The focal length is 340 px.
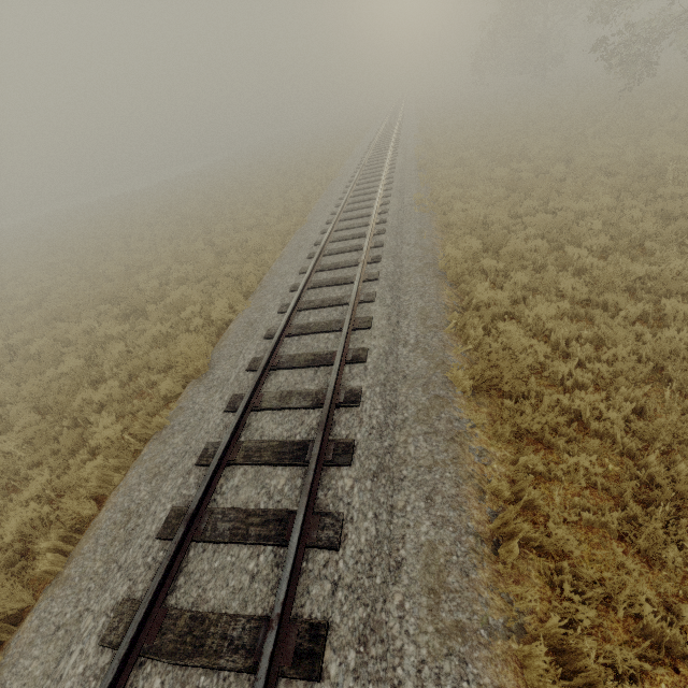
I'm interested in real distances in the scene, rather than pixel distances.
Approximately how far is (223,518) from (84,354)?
8.44 meters

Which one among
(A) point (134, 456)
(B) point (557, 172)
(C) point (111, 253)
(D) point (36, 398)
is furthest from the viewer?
(C) point (111, 253)

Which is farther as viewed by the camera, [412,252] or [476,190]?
[476,190]

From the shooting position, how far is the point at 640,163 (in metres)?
12.2

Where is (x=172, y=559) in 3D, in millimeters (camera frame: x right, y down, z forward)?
(-2035, 2558, 4082)

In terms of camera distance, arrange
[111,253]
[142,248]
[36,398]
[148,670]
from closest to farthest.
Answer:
1. [148,670]
2. [36,398]
3. [142,248]
4. [111,253]

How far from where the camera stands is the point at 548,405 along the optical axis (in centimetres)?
557

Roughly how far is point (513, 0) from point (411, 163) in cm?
2205

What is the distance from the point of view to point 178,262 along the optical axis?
1511 centimetres

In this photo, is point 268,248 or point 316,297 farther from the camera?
point 268,248

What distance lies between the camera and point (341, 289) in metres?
8.98

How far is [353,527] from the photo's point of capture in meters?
4.09

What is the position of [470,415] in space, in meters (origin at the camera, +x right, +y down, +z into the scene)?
(1.98, 1.12, 5.39)

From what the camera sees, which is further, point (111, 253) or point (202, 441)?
point (111, 253)

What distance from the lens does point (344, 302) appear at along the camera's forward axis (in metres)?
8.29

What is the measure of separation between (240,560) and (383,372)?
11.5 ft

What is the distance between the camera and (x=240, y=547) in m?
4.20

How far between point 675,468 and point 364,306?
18.8 feet

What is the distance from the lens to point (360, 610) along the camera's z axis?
346cm

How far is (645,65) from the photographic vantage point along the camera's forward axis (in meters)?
19.9

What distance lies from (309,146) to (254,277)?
3373 centimetres

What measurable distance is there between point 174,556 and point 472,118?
112ft
